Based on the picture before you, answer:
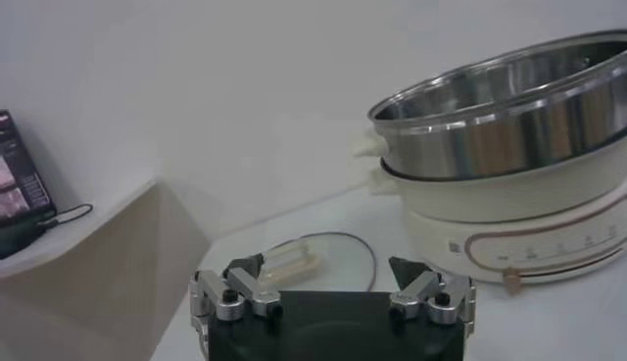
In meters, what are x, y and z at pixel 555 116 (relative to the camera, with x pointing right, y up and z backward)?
(0.218, 0.059, -0.289)

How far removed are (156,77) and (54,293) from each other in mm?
690

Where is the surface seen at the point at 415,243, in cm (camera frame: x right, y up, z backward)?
(14.8, -9.0, -47.1)

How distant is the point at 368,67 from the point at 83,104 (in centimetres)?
65.3

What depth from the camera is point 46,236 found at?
1.887 feet

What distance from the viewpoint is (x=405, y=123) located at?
36.0cm

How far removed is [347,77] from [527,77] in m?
0.349

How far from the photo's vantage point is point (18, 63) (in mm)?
703

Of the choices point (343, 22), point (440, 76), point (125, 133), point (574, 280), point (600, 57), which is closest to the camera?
point (574, 280)

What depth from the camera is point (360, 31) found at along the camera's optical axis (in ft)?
2.237

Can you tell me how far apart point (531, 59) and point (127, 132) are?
812 millimetres

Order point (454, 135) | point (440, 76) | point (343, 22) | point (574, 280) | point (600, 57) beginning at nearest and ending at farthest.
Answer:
point (454, 135) < point (574, 280) < point (600, 57) < point (440, 76) < point (343, 22)

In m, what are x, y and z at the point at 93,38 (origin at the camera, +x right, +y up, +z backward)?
(-0.477, 0.308, -0.687)

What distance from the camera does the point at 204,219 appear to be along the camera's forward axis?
32.51 inches

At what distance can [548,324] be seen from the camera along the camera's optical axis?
1.082 feet

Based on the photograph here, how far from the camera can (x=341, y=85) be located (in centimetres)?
71.9

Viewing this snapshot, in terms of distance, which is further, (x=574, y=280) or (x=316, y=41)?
(x=316, y=41)

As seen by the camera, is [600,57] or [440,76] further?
[440,76]

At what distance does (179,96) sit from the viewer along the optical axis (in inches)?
28.59

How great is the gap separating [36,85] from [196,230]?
481 mm

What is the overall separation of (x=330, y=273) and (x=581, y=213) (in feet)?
1.130

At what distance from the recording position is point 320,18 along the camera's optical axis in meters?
0.674
